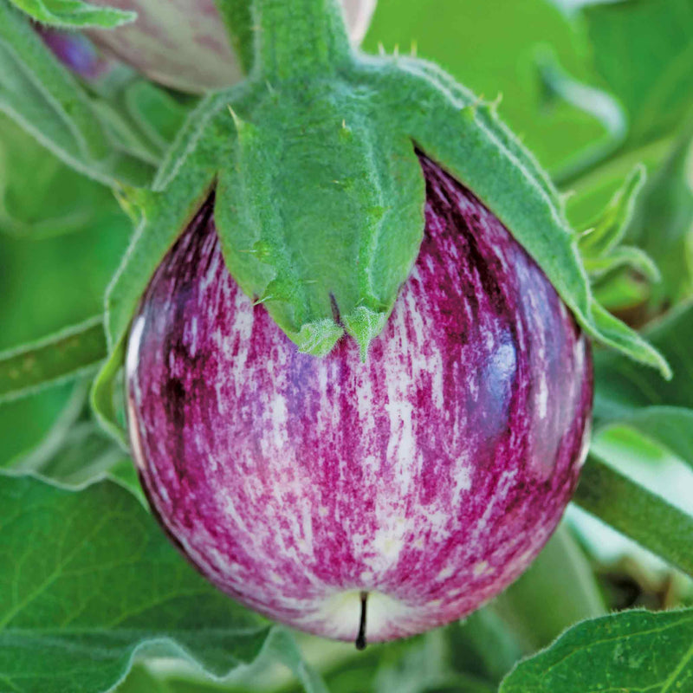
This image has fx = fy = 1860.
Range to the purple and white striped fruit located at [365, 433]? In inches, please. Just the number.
13.0
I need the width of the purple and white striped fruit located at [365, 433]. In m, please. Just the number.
0.084
